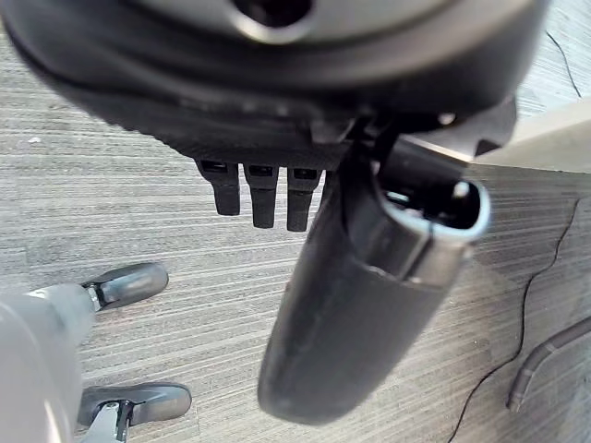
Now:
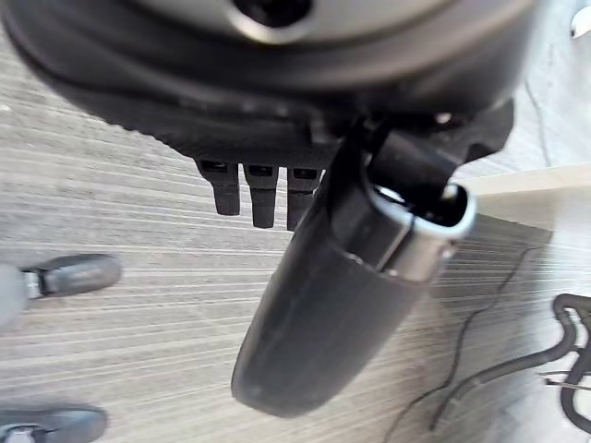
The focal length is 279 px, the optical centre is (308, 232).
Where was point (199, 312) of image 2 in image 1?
[246, 308]
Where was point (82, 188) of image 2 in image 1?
[119, 204]
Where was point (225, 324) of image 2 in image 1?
[273, 316]
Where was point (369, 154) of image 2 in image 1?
on the gripper
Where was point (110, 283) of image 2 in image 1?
[160, 289]
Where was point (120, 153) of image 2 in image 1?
[148, 165]
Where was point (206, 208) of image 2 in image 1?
hidden
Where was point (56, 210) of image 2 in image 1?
[100, 228]
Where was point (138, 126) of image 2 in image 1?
on the gripper
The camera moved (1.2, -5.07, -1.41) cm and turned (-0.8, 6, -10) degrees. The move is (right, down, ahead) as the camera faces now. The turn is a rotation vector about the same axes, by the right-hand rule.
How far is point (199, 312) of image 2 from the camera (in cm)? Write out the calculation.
Match in image 1: (246, 308)
Lens distortion: small
With the camera's turn undone = (246, 308) rotated by (0.8, -6, 10) degrees = (202, 291)
Parallax in y = 291 - 312 = -21 px
Pixels from centre = 291 - 232 = 59 px
Depth = (focal length * move down - pixels from centre * move ahead) / parallax = (279 * (-5.07) - 59 * (-1.41)) / (-21) = (-1414.53 - (-83.19)) / (-21) = -1331.34 / (-21) = 63.4 cm
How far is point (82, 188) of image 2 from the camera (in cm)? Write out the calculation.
Match in image 1: (119, 204)
Lens distortion: small
With the camera's turn undone = (119, 204) rotated by (0.8, -6, 10) degrees = (82, 160)
Parallax in y = 160 - 188 = -28 px
Pixels from centre = 160 - 232 = -72 px
Depth = (focal length * move down - pixels from centre * move ahead) / parallax = (279 * (-5.07) - (-72) * (-1.41)) / (-28) = (-1414.53 - 101.52) / (-28) = -1516.05 / (-28) = 54.1 cm
